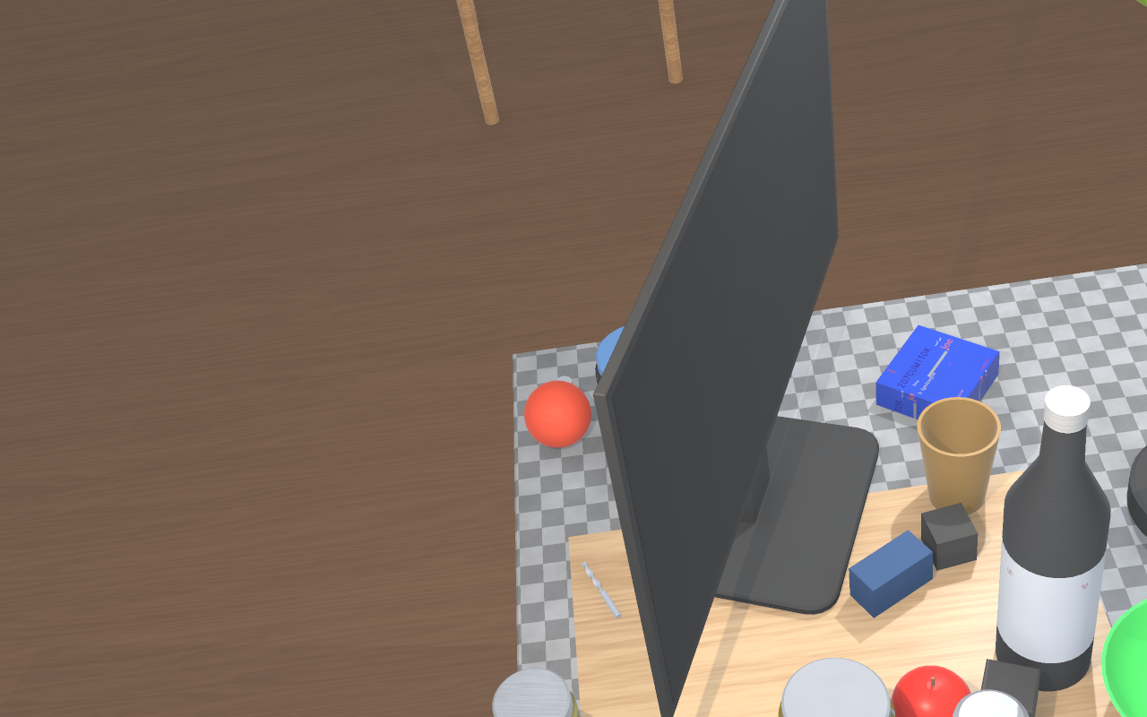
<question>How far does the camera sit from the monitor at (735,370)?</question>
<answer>About 120 cm.</answer>
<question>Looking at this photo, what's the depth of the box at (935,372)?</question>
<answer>About 145 cm.</answer>
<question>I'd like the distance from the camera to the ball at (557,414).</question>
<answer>About 146 cm.</answer>
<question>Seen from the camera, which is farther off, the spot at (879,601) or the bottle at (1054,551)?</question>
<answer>The spot at (879,601).</answer>
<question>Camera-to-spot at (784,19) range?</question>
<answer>About 120 cm.</answer>
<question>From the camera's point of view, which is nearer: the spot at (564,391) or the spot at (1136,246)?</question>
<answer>The spot at (564,391).</answer>
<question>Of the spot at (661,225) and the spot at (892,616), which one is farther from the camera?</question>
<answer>The spot at (661,225).</answer>
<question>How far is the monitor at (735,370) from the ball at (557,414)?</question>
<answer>About 30 cm.</answer>
